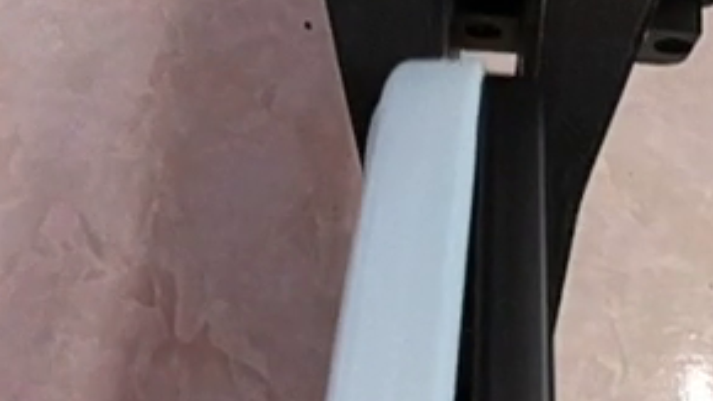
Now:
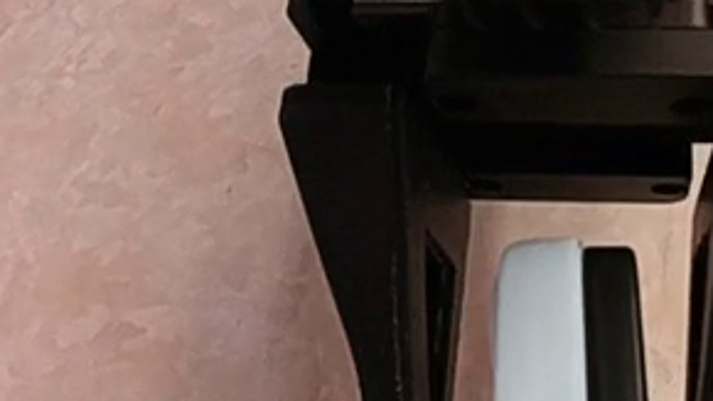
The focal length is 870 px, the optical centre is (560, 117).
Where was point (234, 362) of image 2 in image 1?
[67, 167]
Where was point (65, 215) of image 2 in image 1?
out of view
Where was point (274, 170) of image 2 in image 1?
out of view
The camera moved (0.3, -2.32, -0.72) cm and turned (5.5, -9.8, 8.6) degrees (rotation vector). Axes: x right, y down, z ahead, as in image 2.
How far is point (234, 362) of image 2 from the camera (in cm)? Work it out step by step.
Same point in image 1: (67, 167)
Lens distortion: too large to triangulate
Depth by eye ≈ 28.2 cm
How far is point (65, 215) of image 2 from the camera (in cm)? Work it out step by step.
Same point in image 1: out of view, so can't triangulate
Depth by eye ≈ 34.2 cm
